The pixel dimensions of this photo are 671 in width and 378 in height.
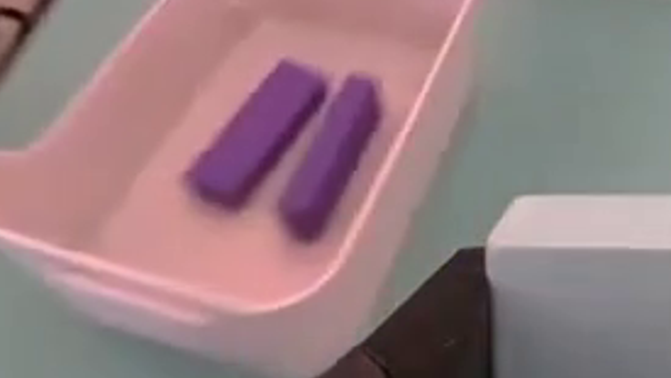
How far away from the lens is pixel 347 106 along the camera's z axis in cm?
36.6

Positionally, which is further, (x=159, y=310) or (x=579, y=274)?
(x=159, y=310)

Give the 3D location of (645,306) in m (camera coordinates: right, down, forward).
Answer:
(0.034, 0.013, 0.083)

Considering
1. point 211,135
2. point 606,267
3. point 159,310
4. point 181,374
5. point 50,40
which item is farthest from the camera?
point 50,40

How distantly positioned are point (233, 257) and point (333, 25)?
0.132 meters

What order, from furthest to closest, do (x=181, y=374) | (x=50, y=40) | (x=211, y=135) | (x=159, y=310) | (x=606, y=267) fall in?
(x=50, y=40) > (x=211, y=135) > (x=181, y=374) > (x=159, y=310) > (x=606, y=267)

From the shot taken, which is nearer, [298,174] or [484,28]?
[298,174]

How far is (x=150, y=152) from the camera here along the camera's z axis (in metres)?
0.371

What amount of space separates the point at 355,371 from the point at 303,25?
0.355 m

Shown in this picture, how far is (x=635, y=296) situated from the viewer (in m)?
0.083

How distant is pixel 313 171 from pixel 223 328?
0.089 meters

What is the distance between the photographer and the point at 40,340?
34.2cm

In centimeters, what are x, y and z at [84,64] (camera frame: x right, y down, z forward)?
(-12.1, -6.3, 42.6)

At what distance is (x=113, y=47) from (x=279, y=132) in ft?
0.391

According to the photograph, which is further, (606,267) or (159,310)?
(159,310)

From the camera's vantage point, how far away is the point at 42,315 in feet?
1.141

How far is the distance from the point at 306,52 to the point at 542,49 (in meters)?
0.119

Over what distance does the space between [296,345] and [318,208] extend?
0.072m

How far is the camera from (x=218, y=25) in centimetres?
39.4

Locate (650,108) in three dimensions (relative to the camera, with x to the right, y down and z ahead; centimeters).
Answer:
(15.0, -3.8, 35.7)

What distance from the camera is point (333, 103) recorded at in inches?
14.52

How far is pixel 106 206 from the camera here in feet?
1.166

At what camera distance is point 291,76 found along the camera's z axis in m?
0.377
